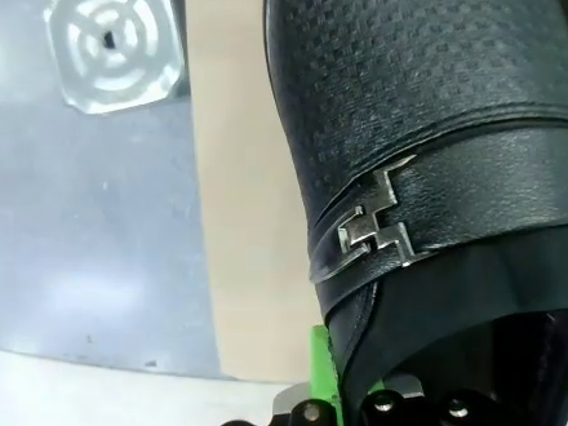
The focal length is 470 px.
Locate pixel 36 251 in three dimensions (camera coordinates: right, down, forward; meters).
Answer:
(-0.831, 0.121, 1.426)

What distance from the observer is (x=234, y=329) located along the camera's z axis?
0.360 metres

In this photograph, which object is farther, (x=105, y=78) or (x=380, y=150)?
(x=105, y=78)

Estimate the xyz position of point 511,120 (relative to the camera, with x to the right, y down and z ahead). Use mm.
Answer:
(50, -21, 94)

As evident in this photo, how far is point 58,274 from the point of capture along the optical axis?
145.2cm

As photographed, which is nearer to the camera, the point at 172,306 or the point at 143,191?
the point at 143,191

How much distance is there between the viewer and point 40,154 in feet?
4.217

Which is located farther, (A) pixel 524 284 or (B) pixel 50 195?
(B) pixel 50 195

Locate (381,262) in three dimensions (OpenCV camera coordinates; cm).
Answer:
(2.2, 1.1, 10.4)

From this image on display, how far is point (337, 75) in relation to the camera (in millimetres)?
116

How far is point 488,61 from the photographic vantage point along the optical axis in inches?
3.86

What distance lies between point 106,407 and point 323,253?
1897 mm

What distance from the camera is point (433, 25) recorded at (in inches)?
4.03

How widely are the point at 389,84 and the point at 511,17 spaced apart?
0.037m

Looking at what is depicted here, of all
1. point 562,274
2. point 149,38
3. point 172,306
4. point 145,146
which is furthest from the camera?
point 172,306

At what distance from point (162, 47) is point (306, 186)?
2.319 feet

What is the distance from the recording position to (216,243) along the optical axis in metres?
0.331

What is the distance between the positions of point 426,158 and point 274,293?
257 mm

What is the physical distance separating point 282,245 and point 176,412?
5.159 ft

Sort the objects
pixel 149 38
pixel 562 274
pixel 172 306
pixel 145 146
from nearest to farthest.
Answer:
pixel 562 274, pixel 149 38, pixel 145 146, pixel 172 306

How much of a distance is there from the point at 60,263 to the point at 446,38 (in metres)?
1.562

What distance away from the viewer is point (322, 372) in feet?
0.413

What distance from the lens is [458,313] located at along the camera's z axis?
0.308 ft
